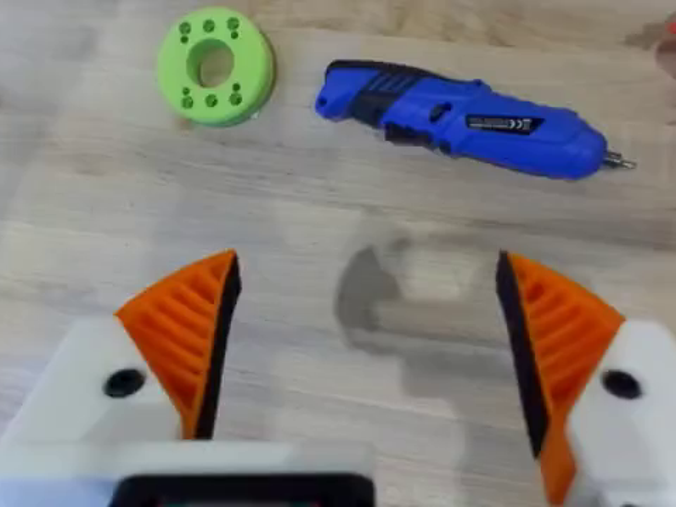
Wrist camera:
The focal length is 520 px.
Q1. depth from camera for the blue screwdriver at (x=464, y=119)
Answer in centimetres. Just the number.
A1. 34.7

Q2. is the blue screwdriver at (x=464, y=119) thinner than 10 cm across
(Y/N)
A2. Y

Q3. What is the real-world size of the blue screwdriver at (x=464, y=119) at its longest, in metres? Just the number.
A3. 0.221

